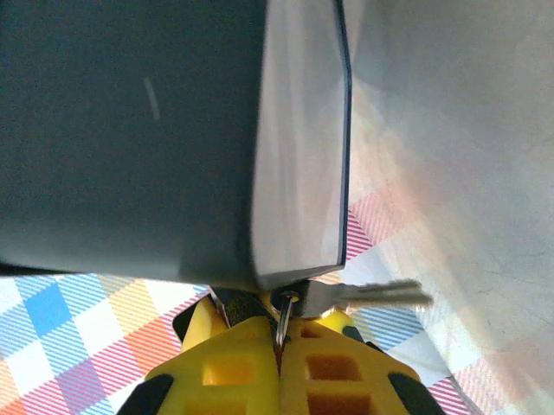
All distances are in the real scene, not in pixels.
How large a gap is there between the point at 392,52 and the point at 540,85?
7.8 cm

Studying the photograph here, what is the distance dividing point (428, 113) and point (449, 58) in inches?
1.51

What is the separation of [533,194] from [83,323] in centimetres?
79.0

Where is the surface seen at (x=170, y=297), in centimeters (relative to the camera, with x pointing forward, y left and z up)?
(68.2, 20.7, -18.0)

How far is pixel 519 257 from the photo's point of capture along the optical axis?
153 mm

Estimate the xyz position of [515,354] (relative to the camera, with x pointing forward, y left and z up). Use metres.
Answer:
(0.226, -0.162, -0.097)

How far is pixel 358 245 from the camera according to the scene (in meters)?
0.645

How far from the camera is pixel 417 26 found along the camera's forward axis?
12.9cm

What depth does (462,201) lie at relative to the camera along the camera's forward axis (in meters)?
0.175

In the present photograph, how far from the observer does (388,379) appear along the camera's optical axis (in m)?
0.061

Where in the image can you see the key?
(381, 296)

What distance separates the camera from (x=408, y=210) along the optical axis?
0.272 meters

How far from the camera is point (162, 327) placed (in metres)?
0.678

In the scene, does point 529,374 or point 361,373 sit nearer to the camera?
point 361,373

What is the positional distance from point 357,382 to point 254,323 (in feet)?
0.102

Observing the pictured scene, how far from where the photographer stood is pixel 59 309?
705 mm

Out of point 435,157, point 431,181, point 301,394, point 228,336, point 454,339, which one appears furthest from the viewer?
point 454,339

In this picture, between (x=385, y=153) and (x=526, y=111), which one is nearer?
(x=526, y=111)
